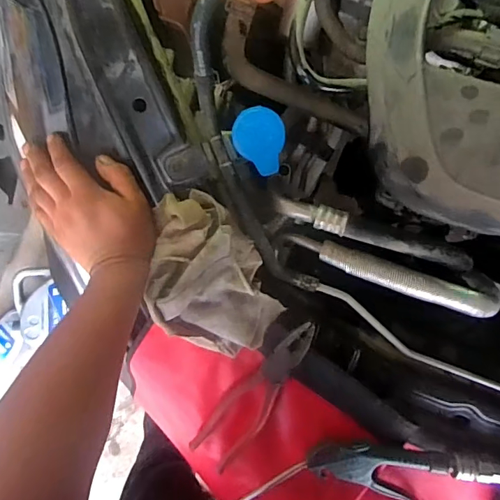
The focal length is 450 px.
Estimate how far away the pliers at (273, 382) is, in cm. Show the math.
Edges: (292, 330), (195, 449)
Physical size parallel to the image plane ≈ 16.6 cm
Size in the image = √((292 - 195)² + (449 - 330)²) = 154 px
Depth = focal length × physical size / size in the image = 450 × 16.6 / 154 = 48.5 cm
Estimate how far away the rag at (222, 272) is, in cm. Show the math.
Edges: (206, 192), (207, 349)
Physical size parallel to the image plane ≈ 15.8 cm
Size in the image = √((207 - 206)² + (349 - 192)²) = 157 px
Depth = focal length × physical size / size in the image = 450 × 15.8 / 157 = 45.3 cm
